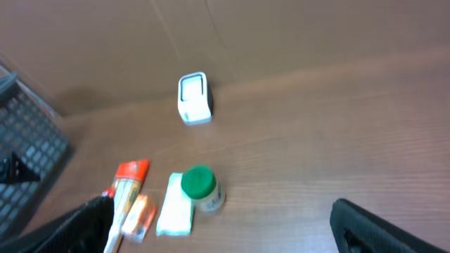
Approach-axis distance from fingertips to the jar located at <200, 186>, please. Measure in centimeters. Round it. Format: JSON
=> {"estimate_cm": 26}
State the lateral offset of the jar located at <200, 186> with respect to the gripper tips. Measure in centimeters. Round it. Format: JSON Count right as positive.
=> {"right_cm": -4}
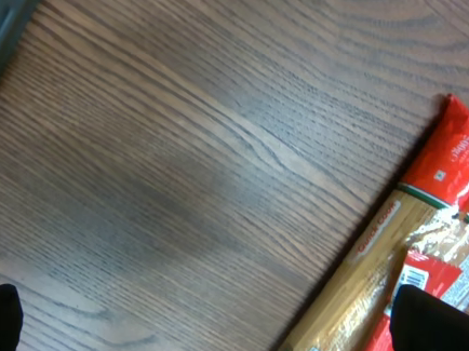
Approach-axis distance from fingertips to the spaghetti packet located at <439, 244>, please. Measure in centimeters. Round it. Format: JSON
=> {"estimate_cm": 10}
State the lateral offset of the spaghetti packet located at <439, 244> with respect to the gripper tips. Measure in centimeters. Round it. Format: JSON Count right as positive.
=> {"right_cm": 14}
